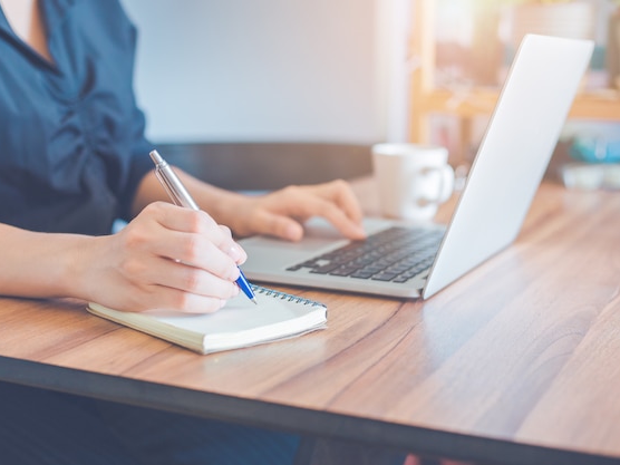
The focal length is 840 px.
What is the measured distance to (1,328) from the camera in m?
0.70

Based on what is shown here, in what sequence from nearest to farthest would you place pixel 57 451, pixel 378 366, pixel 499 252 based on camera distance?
1. pixel 378 366
2. pixel 57 451
3. pixel 499 252

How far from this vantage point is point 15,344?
25.9 inches

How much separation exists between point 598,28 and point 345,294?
157 centimetres

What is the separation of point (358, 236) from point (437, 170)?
278 millimetres

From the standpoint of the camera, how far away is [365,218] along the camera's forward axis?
124 centimetres

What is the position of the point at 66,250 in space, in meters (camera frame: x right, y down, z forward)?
(-0.22, 0.02, 0.77)

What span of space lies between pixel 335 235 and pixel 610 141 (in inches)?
52.2

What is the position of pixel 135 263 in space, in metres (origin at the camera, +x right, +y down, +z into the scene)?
(-0.14, 0.03, 0.69)

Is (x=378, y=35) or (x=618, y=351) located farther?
(x=378, y=35)

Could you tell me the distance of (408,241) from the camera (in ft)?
3.43

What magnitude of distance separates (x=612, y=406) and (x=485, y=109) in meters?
1.49

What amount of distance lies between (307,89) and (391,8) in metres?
0.37

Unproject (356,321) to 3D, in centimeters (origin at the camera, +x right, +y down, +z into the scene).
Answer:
(4, 8, 74)

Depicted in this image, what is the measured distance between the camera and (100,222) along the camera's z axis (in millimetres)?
1224

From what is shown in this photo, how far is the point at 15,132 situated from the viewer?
1.08 m

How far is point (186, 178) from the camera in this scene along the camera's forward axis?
1317mm

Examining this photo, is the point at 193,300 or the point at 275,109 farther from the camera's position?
the point at 275,109

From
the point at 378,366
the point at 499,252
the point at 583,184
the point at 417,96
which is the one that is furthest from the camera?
the point at 417,96

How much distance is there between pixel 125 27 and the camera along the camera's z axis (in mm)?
1342

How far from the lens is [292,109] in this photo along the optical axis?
2.45 m

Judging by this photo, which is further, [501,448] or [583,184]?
[583,184]

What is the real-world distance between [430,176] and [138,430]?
23.7 inches
